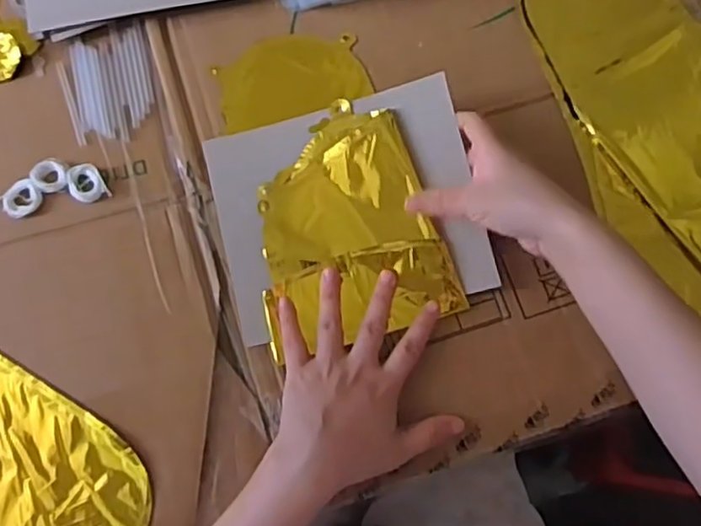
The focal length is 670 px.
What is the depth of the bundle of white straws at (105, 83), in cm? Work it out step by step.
Opposite edges: (99, 41), (127, 141)
Real span ≈ 8.3 cm
Span in the image = √((127 − 99)² + (141 − 41)²) = 104 px
Depth = focal length × real span / span in the image = 670 × 8.3 / 104 = 53.5 cm
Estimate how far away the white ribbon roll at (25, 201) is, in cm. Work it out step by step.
Opposite edges: (36, 185), (7, 214)
Real span ≈ 3.1 cm
Span in the image = √((36 − 7)² + (214 − 185)²) = 41 px
Depth = focal length × real span / span in the image = 670 × 3.1 / 41 = 50.7 cm
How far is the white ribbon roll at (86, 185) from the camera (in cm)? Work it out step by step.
Opposite edges: (80, 163), (93, 202)
Real span ≈ 3.1 cm
Span in the image = √((93 − 80)² + (202 − 163)²) = 41 px
Depth = focal length × real span / span in the image = 670 × 3.1 / 41 = 50.7 cm
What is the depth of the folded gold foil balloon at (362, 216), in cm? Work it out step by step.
Opposite edges: (335, 101), (404, 328)
Real span ≈ 17.7 cm
Span in the image = √((404 − 335)² + (328 − 101)²) = 237 px
Depth = focal length × real span / span in the image = 670 × 17.7 / 237 = 50.0 cm
